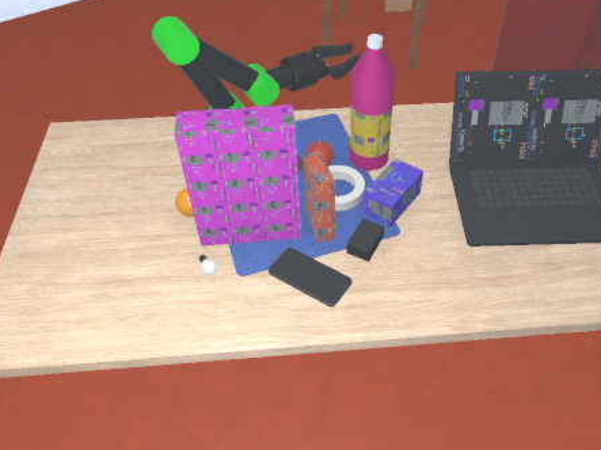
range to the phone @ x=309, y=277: 1.18 metres
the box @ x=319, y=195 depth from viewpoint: 1.15 metres
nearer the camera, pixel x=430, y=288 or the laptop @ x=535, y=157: pixel x=430, y=288
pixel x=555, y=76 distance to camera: 1.26 metres
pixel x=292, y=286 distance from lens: 1.18 metres
